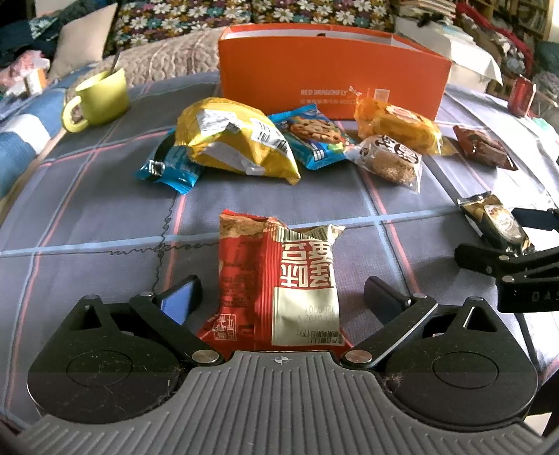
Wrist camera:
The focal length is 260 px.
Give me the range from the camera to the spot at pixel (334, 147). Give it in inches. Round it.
Approx. 9 inches.

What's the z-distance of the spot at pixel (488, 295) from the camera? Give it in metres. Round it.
Approx. 0.14 metres.

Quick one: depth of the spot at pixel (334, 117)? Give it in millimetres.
Approx. 291 millimetres.

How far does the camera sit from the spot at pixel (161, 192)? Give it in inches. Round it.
Approx. 8 inches.

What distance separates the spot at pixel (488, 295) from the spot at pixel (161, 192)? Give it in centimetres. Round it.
Approx. 28 centimetres.

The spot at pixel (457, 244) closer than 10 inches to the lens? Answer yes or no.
Yes.

